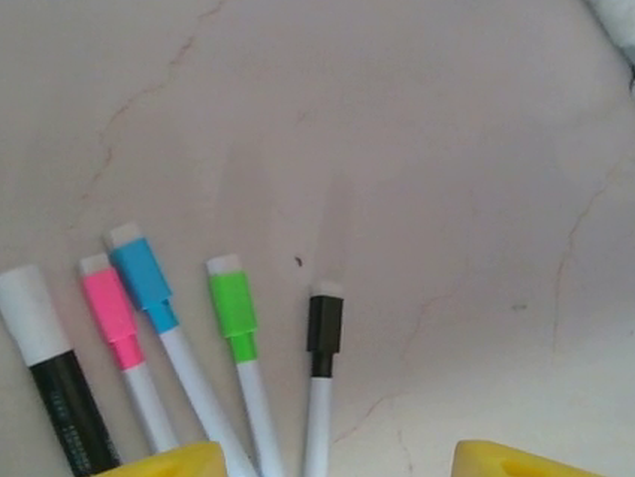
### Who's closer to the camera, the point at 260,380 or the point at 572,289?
The point at 260,380.

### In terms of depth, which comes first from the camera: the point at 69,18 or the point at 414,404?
The point at 69,18.

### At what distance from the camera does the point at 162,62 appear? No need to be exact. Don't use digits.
Two hundred forty-seven millimetres.

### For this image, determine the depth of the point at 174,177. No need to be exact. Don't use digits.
Two hundred thirty-eight millimetres.

